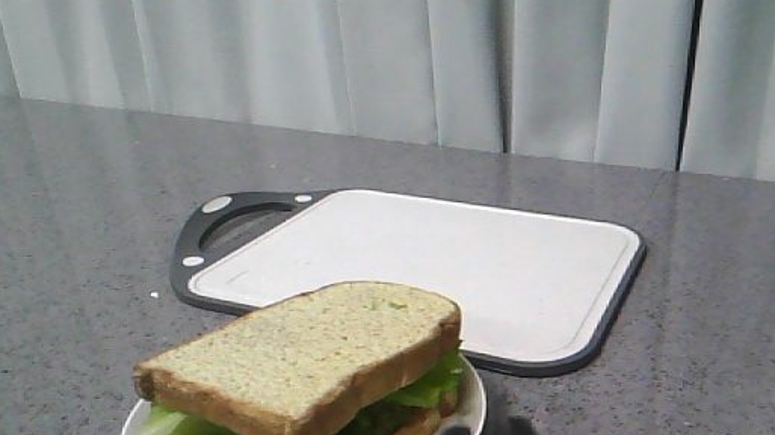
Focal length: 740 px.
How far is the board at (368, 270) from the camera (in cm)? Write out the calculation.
Actual size ~ 35.7 cm
Edge pixels: (177, 243), (617, 306)
Size in pixels = sqrt((617 - 177)**2 + (306 - 243)**2) = 444 px
Depth = focal length * actual size / size in pixels = 740 * 35.7 / 444 = 59.5 cm
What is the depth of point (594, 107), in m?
0.817
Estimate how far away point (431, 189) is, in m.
0.752
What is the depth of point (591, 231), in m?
0.634
